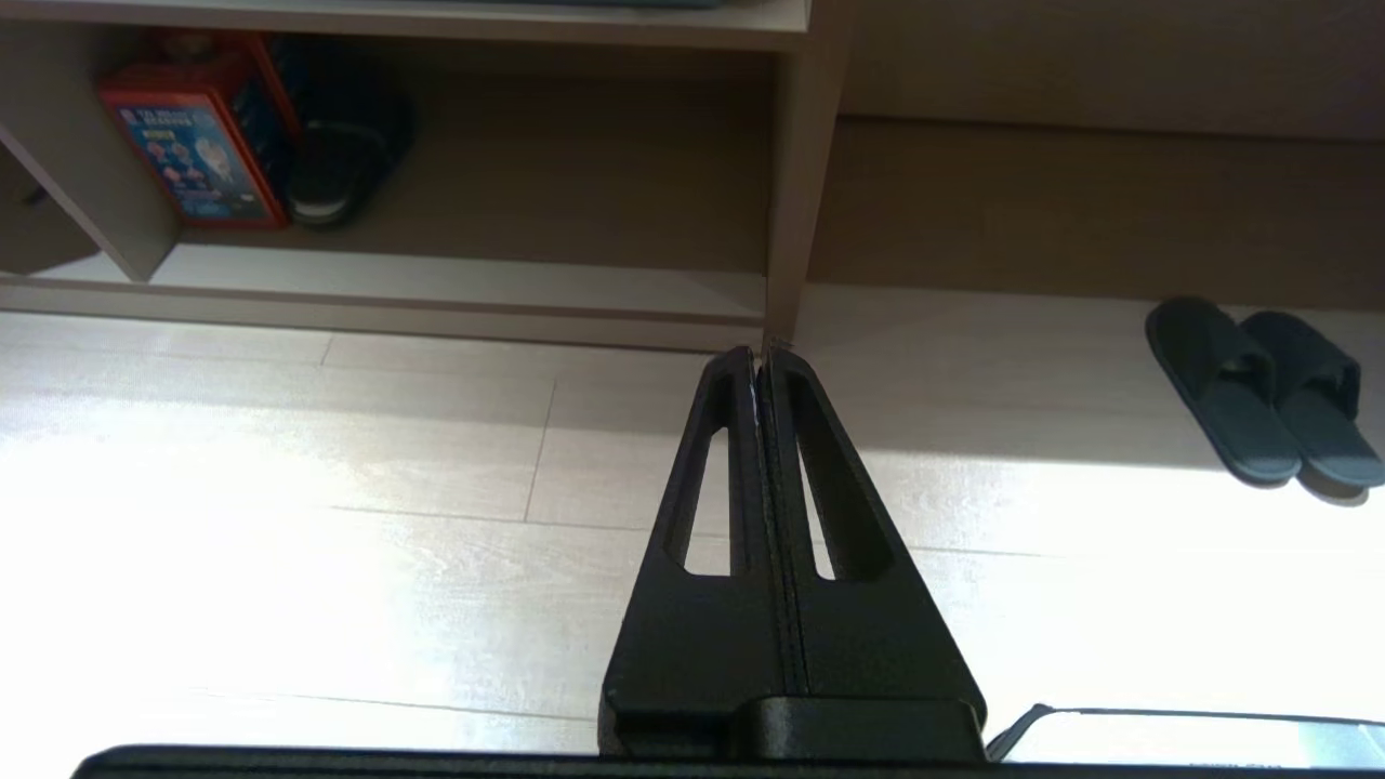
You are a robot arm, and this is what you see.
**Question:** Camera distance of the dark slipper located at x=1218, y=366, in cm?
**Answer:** 86.1 centimetres

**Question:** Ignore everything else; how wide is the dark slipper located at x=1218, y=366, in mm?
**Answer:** 112 millimetres

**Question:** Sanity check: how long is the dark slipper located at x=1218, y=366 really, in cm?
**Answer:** 26.8 centimetres

